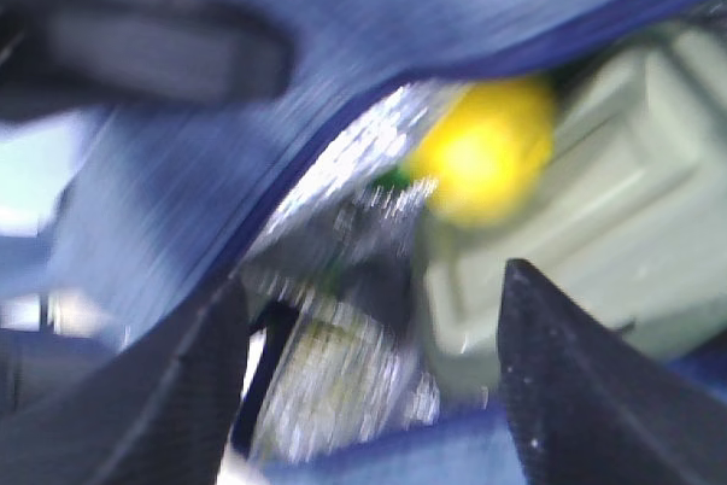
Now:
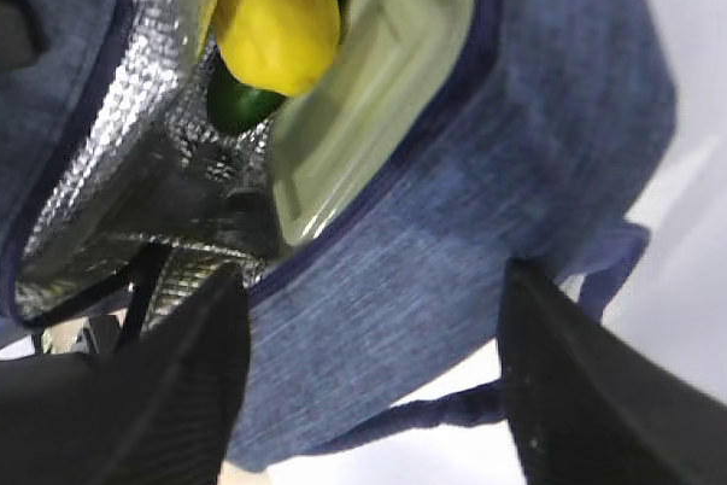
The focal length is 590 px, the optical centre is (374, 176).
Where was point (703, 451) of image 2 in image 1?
on the gripper
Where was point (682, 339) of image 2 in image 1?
out of view
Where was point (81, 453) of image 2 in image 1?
on the gripper
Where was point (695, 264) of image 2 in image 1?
out of view
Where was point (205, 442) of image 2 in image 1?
on the gripper
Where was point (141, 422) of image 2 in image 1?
on the gripper
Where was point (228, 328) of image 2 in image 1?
on the gripper
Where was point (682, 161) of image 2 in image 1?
out of view
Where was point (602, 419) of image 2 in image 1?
on the gripper
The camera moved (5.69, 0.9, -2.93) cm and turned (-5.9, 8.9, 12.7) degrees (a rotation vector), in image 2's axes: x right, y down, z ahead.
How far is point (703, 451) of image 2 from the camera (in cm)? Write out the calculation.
Same point in image 1: it moves with the camera, so can't triangulate
Depth ≈ 6.1 cm
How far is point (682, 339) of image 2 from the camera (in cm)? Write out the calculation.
Same point in image 1: out of view, so can't triangulate
Depth ≈ 21.3 cm
